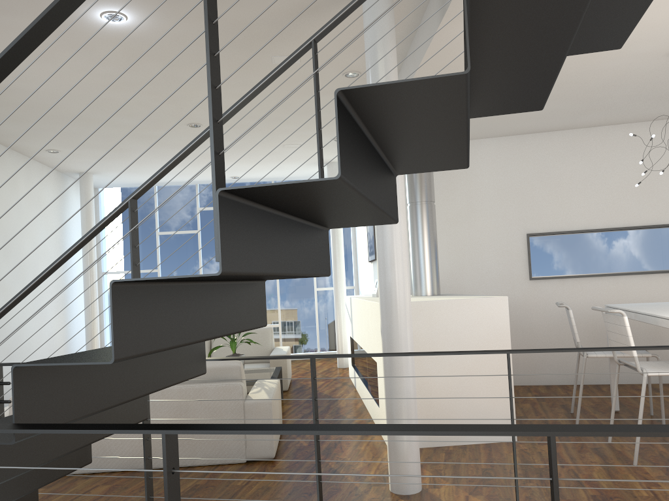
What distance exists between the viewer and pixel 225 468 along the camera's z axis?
3139 millimetres

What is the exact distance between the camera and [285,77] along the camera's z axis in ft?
13.0

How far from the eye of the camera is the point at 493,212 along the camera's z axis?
514cm

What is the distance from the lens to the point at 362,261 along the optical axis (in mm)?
7053

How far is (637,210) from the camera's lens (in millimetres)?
4877

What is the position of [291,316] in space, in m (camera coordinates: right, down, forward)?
(-0.58, 0.68, 7.75)

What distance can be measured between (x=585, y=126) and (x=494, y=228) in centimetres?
114

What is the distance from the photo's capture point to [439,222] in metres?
5.24

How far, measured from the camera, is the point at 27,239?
18.7ft

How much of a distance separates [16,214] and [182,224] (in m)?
2.44

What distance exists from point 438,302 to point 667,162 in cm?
283

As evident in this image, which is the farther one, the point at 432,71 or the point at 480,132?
the point at 480,132

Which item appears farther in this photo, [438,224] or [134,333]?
[438,224]

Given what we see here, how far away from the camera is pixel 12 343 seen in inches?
208

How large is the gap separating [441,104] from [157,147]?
16.3 feet

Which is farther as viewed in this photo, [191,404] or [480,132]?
[480,132]

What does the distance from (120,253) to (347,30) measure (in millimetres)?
5364

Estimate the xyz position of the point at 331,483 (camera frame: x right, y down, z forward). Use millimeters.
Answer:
(-14, 1060, 2811)

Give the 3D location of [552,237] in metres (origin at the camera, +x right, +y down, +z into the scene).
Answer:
(1.92, -0.25, 5.11)

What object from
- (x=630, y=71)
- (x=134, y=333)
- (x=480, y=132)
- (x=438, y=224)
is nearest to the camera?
(x=134, y=333)

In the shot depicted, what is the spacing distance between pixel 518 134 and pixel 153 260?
16.0 ft

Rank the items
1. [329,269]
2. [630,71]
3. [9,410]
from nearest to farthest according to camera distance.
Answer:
[329,269] < [9,410] < [630,71]

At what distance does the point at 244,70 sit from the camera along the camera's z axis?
12.5 ft
